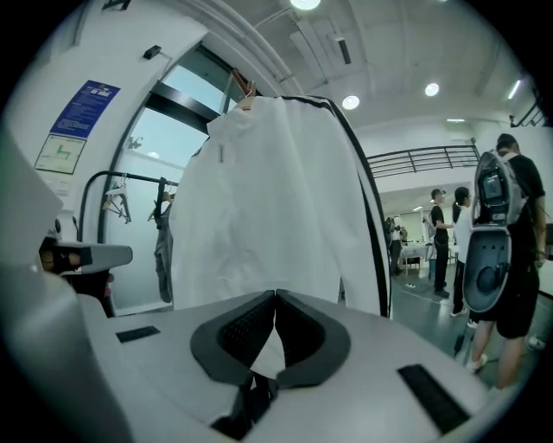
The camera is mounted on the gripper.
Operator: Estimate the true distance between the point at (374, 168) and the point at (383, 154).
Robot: 61.2 cm
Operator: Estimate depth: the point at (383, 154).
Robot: 323.2 cm
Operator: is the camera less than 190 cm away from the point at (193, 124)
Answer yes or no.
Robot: yes
